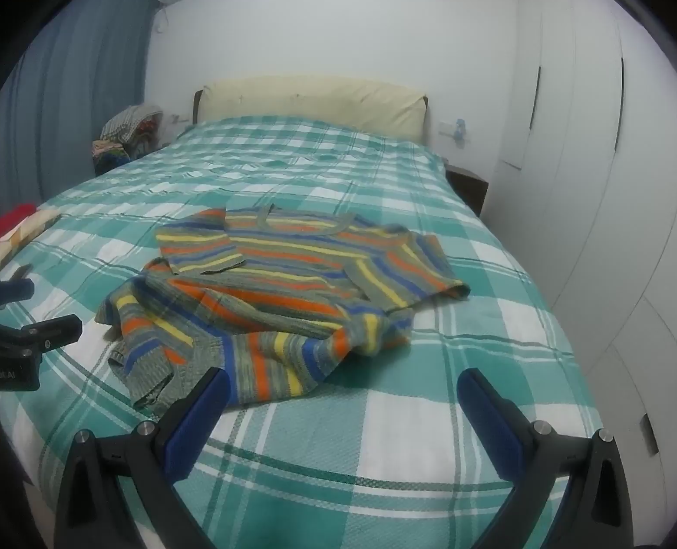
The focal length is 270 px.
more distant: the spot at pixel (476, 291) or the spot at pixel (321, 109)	The spot at pixel (321, 109).
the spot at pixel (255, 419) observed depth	18.7 centimeters.
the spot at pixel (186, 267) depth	34.3 centimeters.
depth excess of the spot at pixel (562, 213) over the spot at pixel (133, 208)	38.5 centimeters.
